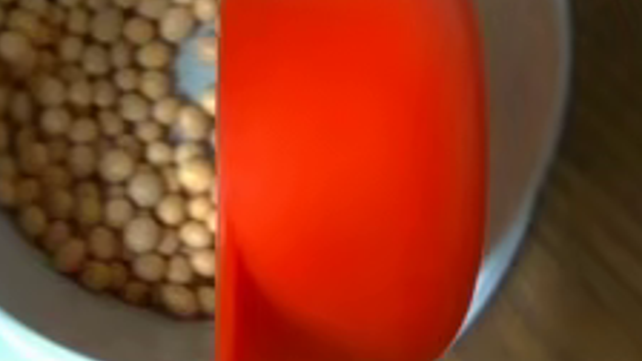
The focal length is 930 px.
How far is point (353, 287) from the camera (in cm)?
9.8
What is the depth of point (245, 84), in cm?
9.7
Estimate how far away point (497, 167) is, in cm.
16.2
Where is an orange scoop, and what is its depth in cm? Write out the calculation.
Pixel: (351, 141)
Opposite edges: (222, 213), (482, 217)
Size in pixels = √((482 − 222)² + (217 − 213)²) = 260 px
Actual size ≈ 2.9 cm
Distance = focal length × actual size ÷ size in pixels = 930 × 2.9 ÷ 260 = 10.4 cm
